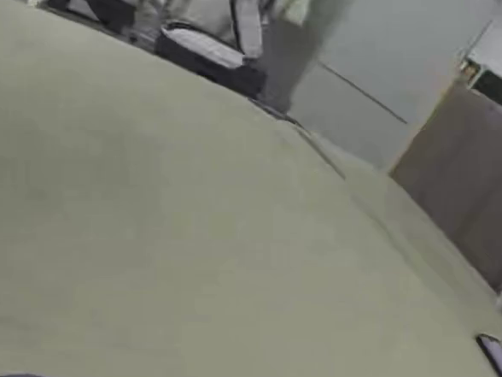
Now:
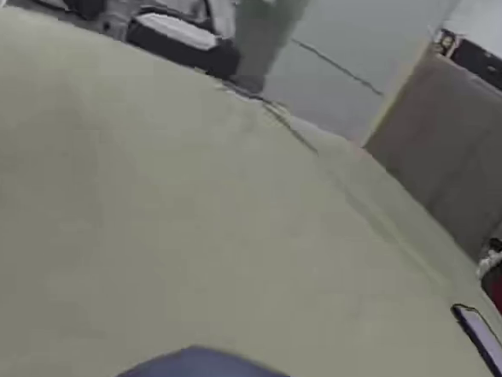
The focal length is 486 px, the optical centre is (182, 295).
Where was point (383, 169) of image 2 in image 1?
[409, 197]
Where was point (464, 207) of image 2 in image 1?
[488, 238]
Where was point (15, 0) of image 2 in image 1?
[46, 6]
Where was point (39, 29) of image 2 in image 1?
[74, 36]
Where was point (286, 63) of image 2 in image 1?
[311, 86]
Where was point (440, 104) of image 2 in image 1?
[465, 134]
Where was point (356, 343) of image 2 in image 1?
[382, 369]
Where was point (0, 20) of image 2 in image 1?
[36, 25]
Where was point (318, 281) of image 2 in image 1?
[346, 306]
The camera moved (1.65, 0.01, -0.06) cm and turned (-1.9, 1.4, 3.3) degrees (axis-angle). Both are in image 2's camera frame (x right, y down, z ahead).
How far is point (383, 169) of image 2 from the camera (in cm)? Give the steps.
Match in image 1: (409, 197)
Lens distortion: too large to triangulate
Depth by eye ≈ 114.9 cm
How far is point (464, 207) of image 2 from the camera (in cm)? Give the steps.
Match in image 1: (488, 238)
Lens distortion: too large to triangulate
Depth by eye ≈ 98.5 cm
